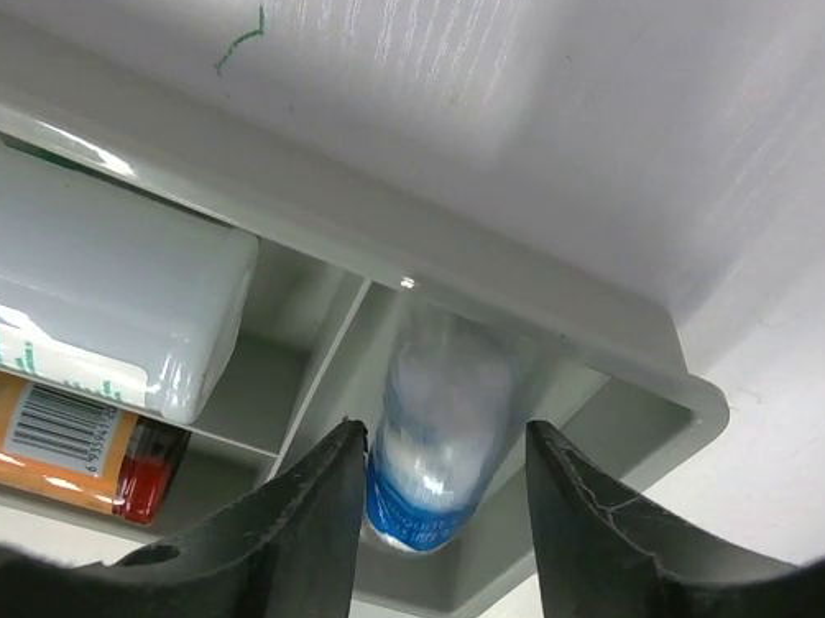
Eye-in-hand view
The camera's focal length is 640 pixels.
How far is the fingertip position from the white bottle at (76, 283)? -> About 8.2 cm.
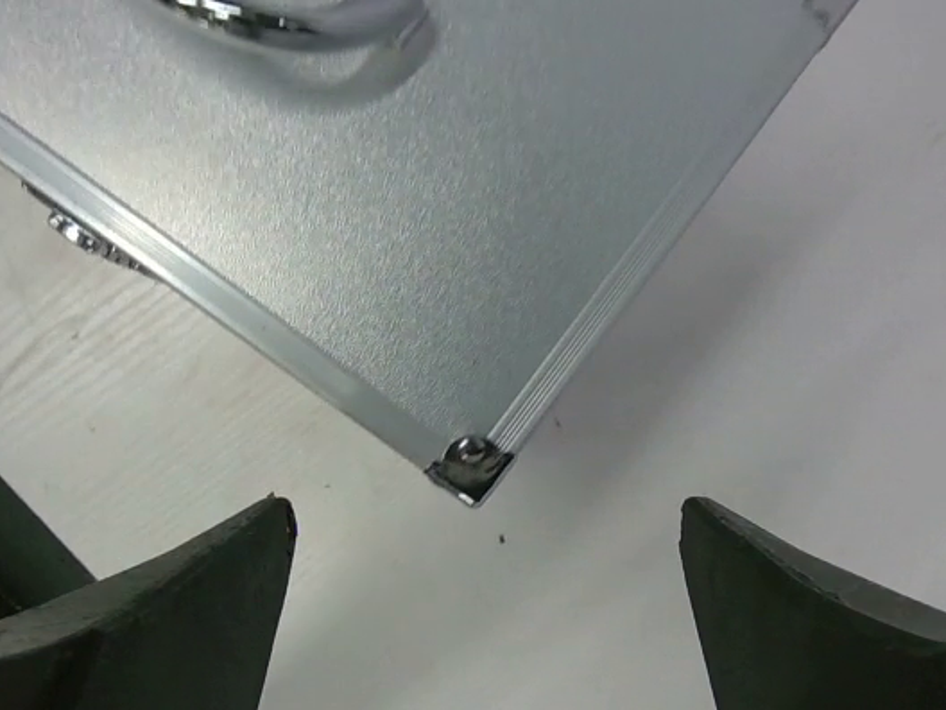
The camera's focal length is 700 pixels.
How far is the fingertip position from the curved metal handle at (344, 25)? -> About 11.0 cm.
